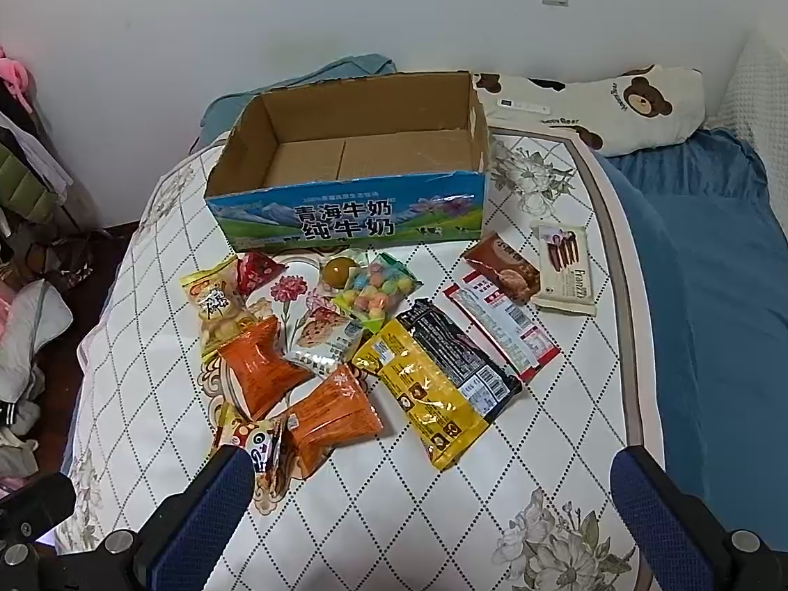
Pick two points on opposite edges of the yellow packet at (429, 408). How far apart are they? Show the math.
Actual span ≈ 15.5 cm
Endpoints: (370, 340), (465, 449)
Span in pixels = √((465 − 370)² + (449 − 340)²) = 145 px
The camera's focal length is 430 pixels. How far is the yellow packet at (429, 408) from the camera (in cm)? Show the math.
Depth = focal length × actual span / span in pixels = 430 × 15.5 / 145 = 46.0 cm
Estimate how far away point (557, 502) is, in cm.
38.9
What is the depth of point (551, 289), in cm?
46.5
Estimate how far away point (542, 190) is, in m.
0.570
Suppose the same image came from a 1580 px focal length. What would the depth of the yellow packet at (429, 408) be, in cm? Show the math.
Depth = focal length × actual span / span in pixels = 1580 × 15.5 / 145 = 168.9 cm
